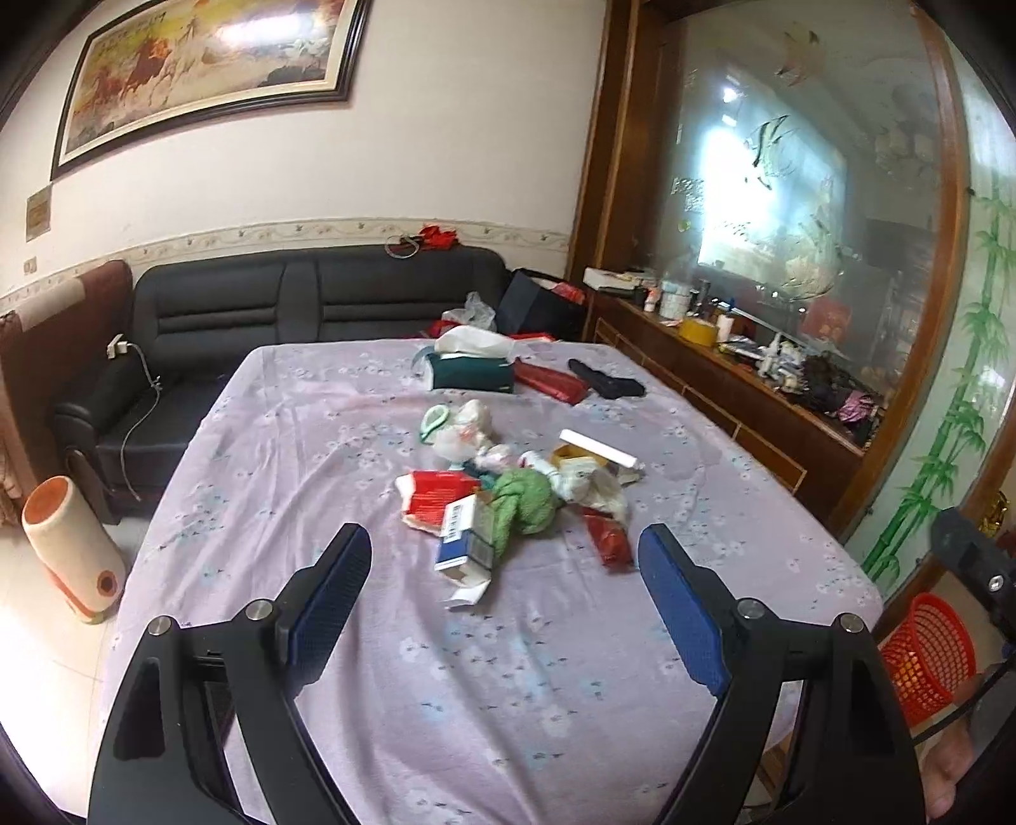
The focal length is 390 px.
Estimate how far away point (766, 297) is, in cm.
85.7
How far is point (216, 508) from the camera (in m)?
0.35
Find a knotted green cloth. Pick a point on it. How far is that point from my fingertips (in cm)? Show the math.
Where the fingertips would meet: pixel (505, 523), depth ≈ 13.1 cm
Knotted green cloth: pixel (524, 505), depth ≈ 37.7 cm
Ahead = object depth - fingertip depth = 37.7 - 13.1 = 24.6 cm
Right of the fingertips ≈ 1.8 cm
Down from the fingertips ≈ 4.7 cm
Distance = √(ahead² + right² + down²) = √(24.6² + 1.8² + 4.7²) = 25.1 cm
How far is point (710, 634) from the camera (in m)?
0.07
